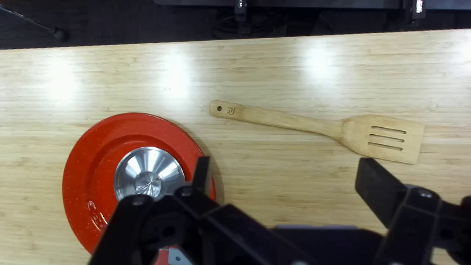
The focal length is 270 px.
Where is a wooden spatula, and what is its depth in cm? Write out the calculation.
Pixel: (283, 119)
Opposite edges: (209, 107), (421, 144)
Apparent size = √((421 − 209)² + (144 − 107)²) = 215 px
Actual size ≈ 30.8 cm
Depth = focal length × actual size ÷ apparent size = 270 × 30.8 ÷ 215 = 38.7 cm
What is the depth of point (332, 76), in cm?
39.5
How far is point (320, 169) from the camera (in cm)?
40.2
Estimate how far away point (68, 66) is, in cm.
46.1
